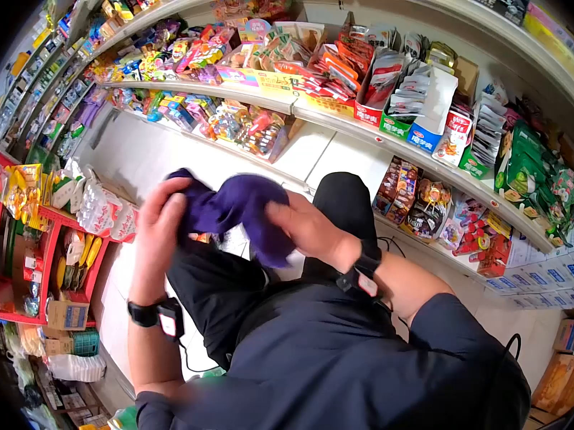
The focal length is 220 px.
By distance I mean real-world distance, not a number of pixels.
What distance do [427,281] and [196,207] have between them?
351 mm

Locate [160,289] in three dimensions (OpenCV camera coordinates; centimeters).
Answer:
(-18.3, 10.4, 26.6)

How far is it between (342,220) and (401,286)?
0.223m

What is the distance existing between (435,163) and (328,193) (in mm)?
277

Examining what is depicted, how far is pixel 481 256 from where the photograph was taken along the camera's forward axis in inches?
22.96

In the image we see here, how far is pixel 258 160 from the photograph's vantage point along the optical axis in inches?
37.71

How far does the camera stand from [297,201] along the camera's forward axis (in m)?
0.273

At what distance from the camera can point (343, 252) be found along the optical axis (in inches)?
11.39

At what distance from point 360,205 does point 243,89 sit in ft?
1.716

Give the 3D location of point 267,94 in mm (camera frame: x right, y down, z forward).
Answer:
(-63, -362, 590)

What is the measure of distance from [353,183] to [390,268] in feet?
0.895

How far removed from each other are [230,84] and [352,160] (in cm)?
58.7

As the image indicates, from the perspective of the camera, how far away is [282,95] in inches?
22.09

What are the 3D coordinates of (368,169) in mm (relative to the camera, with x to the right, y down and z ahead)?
(349, -200, 893)

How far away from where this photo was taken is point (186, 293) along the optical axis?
464 mm

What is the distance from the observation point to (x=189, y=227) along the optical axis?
0.273 meters

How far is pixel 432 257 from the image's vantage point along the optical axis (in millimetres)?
819

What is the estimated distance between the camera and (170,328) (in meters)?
0.252
